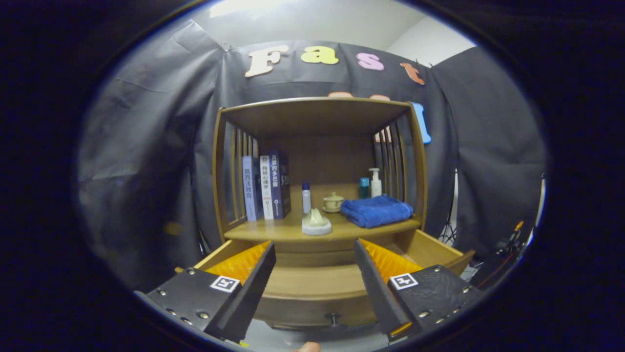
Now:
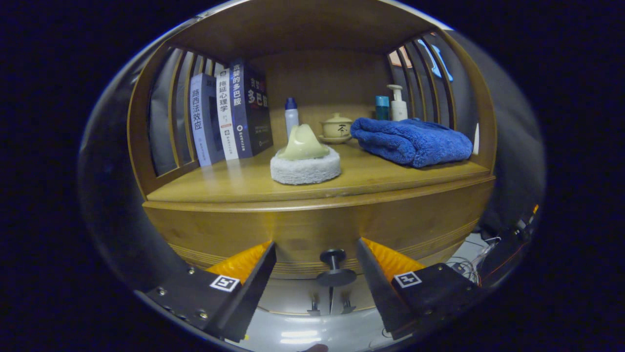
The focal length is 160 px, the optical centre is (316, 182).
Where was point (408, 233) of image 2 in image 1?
hidden
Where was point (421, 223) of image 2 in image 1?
hidden
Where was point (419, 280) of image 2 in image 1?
on the gripper
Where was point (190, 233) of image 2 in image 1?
hidden
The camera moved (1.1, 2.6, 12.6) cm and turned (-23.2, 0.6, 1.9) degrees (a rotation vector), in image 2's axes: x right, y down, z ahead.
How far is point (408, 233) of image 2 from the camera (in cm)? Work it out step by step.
Match in image 1: hidden, so can't triangulate
Estimated depth ≈ 14.1 cm
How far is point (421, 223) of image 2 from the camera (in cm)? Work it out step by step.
Match in image 1: hidden, so can't triangulate
Estimated depth ≈ 13.7 cm
